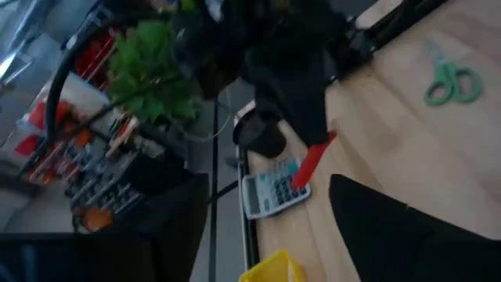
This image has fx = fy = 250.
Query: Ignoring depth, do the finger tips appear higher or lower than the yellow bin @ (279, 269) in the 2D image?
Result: Higher.
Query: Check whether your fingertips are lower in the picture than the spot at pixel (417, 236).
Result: No.
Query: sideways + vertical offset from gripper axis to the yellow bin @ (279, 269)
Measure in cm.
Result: 3.6 centimeters to the right; 30.5 centimeters down.
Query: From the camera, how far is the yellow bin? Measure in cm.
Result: 44.4 centimeters.
